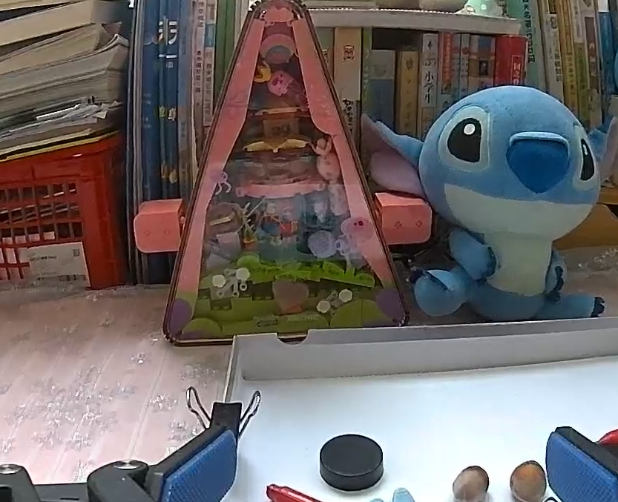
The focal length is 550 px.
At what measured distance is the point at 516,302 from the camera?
40.2 centimetres

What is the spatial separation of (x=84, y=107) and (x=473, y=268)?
12.96 inches

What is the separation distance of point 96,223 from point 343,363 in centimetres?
25.3

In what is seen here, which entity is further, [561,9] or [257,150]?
[561,9]

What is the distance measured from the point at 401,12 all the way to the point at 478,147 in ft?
0.535

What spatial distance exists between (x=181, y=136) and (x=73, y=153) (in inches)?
3.72

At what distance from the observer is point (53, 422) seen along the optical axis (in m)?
0.312

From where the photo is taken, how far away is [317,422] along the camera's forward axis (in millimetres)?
316

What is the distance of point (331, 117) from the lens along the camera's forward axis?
355 millimetres

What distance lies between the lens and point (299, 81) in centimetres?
35.0

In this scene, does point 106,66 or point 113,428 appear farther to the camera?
point 106,66

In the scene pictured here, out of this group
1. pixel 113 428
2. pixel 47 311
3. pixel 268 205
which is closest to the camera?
pixel 113 428

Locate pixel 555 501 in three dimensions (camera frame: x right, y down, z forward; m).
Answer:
(0.123, 0.128, 0.242)

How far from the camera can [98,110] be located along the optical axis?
1.354 feet

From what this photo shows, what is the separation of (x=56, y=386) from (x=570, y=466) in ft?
1.105

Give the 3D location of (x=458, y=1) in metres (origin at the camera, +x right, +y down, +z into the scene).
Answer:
(0.134, -0.241, 0.477)

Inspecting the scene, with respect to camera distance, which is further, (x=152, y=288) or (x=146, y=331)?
(x=152, y=288)

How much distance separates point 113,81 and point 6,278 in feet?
0.697

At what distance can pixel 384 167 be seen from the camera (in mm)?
455

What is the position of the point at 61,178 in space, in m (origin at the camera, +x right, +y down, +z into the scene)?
(-0.217, -0.066, 0.447)

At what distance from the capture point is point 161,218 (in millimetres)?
419

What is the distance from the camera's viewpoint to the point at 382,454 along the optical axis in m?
0.271

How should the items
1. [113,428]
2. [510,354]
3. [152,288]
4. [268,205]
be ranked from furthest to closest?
[152,288] → [268,205] → [510,354] → [113,428]
